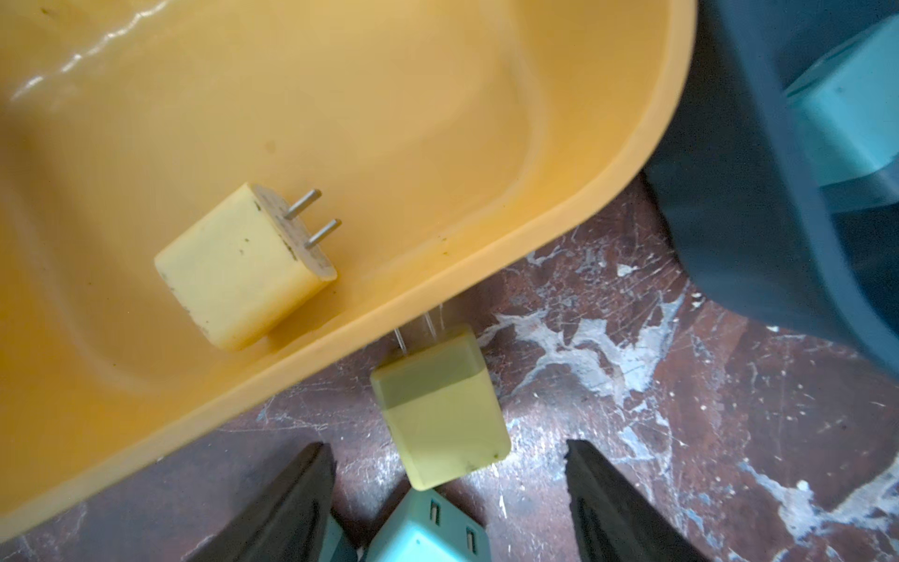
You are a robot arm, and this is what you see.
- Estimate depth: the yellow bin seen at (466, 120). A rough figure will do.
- 13 cm
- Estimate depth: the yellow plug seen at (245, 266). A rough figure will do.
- 11 cm
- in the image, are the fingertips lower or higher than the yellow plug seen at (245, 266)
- lower
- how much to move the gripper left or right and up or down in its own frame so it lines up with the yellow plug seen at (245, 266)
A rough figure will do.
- left: 7 cm, up: 4 cm
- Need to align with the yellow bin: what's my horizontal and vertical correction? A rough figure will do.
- right: 1 cm, up: 8 cm
